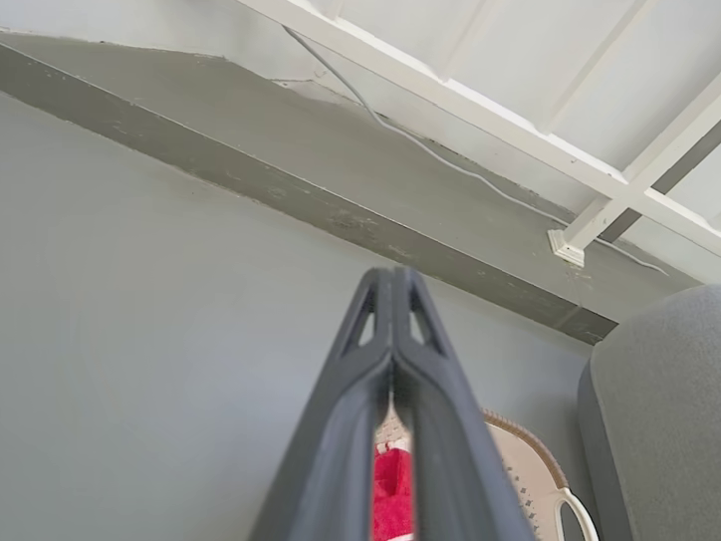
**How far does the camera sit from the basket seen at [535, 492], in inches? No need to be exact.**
19

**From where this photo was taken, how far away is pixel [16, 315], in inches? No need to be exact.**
19

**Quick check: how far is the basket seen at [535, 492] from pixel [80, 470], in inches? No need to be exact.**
17

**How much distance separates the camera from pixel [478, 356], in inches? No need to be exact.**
30

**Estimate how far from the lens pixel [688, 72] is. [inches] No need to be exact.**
35

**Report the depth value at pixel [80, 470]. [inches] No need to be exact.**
17

